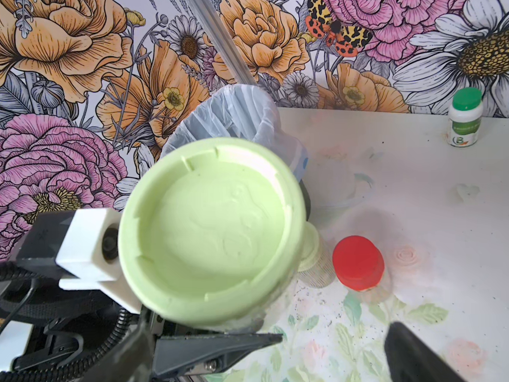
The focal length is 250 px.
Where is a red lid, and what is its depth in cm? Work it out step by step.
Position in the image: (358, 261)
Endpoints: (335, 271), (381, 254)
Span in the image = sqrt((381 - 335)**2 + (271 - 254)**2) = 49 px
Actual span ~ 6.8 cm
Distance from the camera = focal length * actual span / span in the image = 250 * 6.8 / 49 = 34.7 cm
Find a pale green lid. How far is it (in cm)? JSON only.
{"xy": [314, 252], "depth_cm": 39.4}
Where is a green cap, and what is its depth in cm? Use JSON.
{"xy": [467, 98], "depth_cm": 43.6}
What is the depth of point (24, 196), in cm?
51.4
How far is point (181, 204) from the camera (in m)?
0.125
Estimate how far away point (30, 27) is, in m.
0.470
